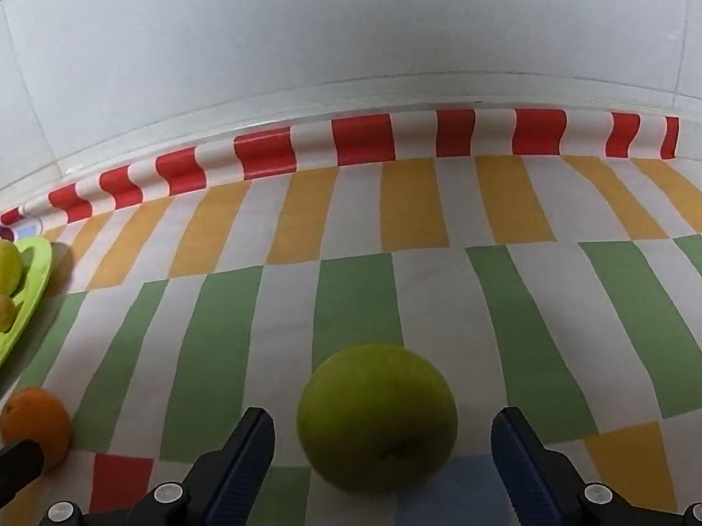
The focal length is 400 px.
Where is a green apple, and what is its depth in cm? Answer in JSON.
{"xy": [377, 419], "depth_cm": 10.4}
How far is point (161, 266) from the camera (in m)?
0.229
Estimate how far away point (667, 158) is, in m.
0.276
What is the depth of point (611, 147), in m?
0.276
